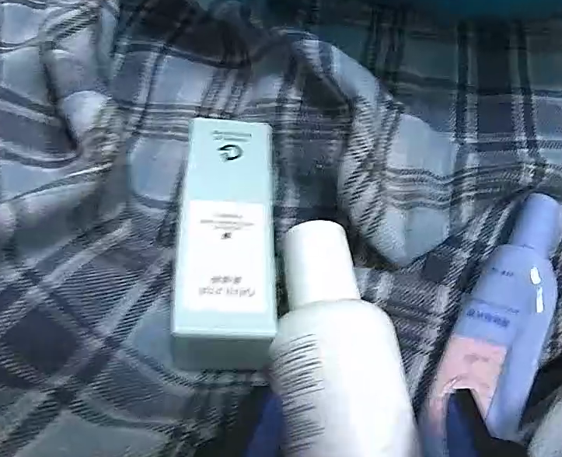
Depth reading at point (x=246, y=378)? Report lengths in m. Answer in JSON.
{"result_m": 0.132}
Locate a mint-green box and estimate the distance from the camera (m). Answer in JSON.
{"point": [227, 235], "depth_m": 0.137}
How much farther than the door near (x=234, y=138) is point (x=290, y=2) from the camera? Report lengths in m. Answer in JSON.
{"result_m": null}
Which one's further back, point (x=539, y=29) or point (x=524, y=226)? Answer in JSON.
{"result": "point (x=539, y=29)"}
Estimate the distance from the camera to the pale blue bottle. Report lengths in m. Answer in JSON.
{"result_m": 0.133}
